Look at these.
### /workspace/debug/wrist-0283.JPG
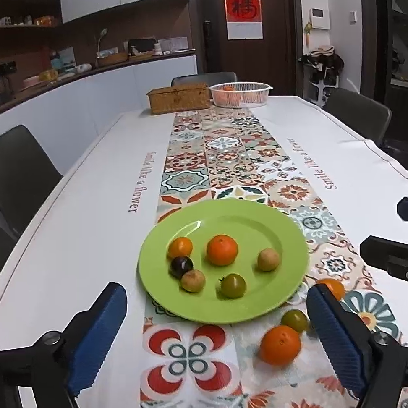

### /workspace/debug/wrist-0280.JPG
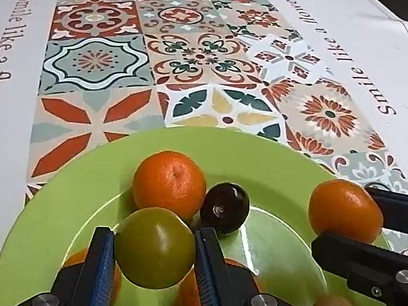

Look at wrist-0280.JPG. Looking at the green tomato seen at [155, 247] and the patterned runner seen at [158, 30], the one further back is the patterned runner.
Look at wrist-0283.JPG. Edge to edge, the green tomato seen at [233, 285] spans 2.9 cm.
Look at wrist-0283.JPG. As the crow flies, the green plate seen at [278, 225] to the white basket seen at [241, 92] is 73.4 cm.
